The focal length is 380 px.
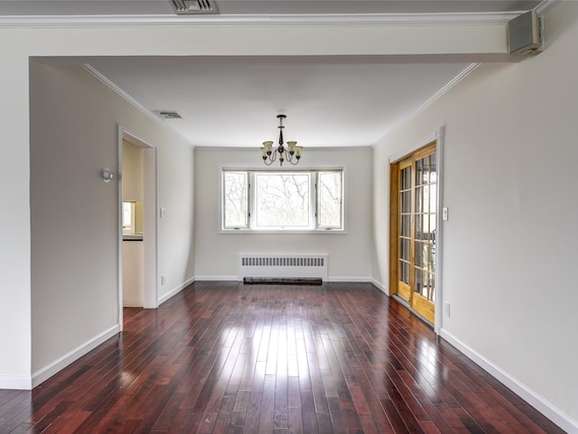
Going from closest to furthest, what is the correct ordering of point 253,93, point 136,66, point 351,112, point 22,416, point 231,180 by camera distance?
point 22,416, point 136,66, point 253,93, point 351,112, point 231,180

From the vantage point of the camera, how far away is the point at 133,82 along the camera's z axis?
363cm

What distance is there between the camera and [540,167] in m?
2.49

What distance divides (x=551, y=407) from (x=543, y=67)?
2.07m

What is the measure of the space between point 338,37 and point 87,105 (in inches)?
87.4

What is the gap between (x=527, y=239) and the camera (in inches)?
102

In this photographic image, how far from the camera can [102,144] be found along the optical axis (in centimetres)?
355

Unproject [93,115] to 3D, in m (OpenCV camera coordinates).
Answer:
(-1.76, -0.92, 3.40)

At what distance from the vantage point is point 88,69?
3.25 m

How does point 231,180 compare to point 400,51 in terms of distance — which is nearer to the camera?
point 400,51

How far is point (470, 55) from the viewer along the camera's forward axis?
2621 millimetres

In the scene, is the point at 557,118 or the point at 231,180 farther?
the point at 231,180

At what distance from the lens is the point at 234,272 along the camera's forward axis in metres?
7.02

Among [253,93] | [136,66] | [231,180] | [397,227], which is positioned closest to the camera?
[136,66]

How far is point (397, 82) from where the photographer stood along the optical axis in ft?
12.1

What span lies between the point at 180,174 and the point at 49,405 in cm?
412

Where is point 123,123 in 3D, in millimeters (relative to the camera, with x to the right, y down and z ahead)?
(-1752, -989, 3997)

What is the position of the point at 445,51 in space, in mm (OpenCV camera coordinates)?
(1036, -1100, 2593)

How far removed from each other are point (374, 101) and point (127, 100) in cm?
268

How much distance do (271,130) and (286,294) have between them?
2.47 m

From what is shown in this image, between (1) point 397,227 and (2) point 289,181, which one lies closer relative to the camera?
(1) point 397,227

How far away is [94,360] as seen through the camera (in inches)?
124

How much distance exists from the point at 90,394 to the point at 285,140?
460 cm
